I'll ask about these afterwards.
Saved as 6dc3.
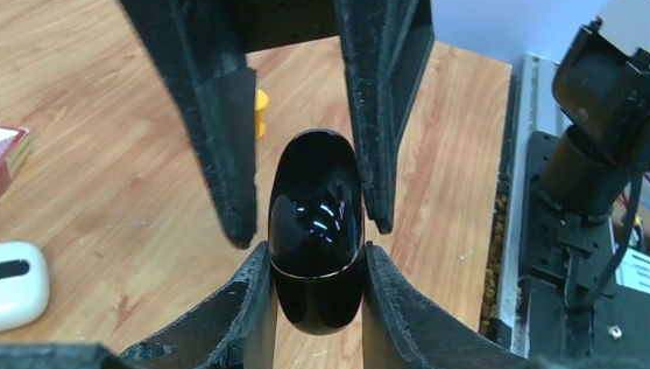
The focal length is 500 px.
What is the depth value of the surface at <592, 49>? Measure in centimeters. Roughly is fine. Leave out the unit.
35
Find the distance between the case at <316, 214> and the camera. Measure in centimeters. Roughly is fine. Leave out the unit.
12
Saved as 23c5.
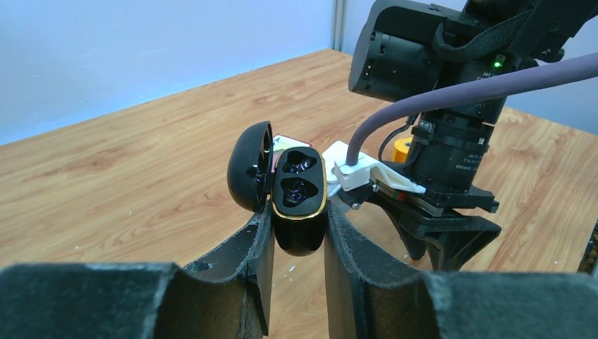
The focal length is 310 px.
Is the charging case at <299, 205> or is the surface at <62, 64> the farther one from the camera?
surface at <62, 64>
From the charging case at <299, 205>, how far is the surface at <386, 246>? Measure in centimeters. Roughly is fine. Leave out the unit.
26
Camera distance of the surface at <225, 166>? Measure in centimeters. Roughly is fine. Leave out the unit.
46
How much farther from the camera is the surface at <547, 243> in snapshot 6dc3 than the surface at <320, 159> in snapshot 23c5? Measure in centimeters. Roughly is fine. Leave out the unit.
25
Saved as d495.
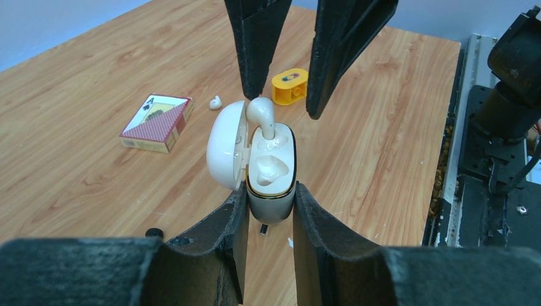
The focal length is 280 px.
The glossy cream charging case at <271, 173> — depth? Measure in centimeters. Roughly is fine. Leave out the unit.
12
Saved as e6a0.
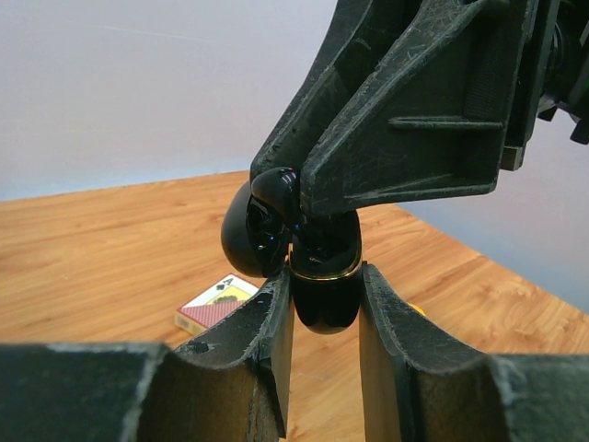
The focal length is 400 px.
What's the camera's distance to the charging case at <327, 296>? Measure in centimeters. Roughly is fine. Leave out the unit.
11
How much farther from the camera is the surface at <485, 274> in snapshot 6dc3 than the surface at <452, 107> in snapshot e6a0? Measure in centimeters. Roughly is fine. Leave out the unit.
25
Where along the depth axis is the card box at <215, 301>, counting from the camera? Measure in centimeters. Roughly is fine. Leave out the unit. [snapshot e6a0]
44
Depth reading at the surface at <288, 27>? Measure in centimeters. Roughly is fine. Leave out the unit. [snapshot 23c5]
79
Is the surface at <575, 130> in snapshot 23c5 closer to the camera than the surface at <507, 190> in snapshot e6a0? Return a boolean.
True
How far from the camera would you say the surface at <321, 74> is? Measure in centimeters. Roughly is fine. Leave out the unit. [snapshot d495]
13
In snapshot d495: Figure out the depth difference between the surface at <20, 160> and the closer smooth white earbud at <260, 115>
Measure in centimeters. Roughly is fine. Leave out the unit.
21
